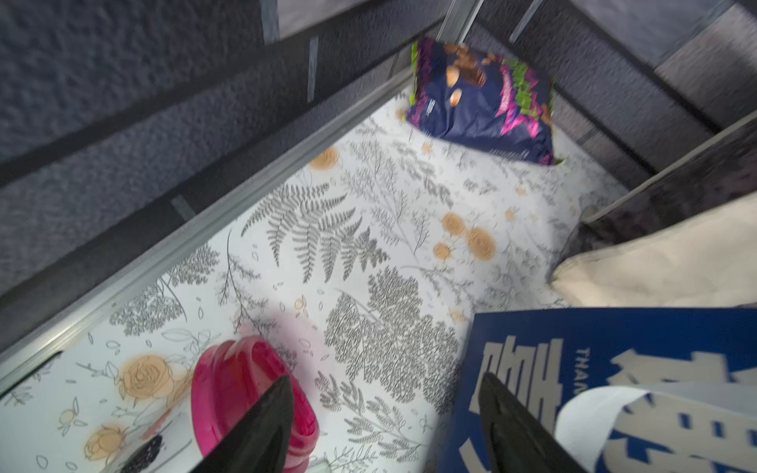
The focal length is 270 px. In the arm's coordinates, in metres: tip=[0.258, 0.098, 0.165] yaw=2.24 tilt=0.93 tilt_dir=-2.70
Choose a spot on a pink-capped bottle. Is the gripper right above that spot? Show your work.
Pink-capped bottle: at (237, 381)
Spot straight below the gripper: (332, 372)
Error right in the image ≈ -0.061 m
Error up in the image ≈ -0.001 m
Image right, in the arm's axes = (cos(yaw), sin(yaw)) = (cos(2.24), sin(2.24)) = (-0.620, 0.784)
Image up, in the arm's axes = (-sin(yaw), cos(yaw)) = (-0.784, -0.620)
Move = error right × image right + error up × image up = -0.061 × (-0.620, 0.784) + (-0.001) × (-0.784, -0.620) = (0.039, -0.047) m
Target = tip + move = (0.258, 0.098) + (0.039, -0.047) = (0.297, 0.051) m
Length of the move = √(0.039² + (-0.047)²) = 0.061 m
Lined up (within 0.02 m)? 0.061 ≥ 0.02, so no
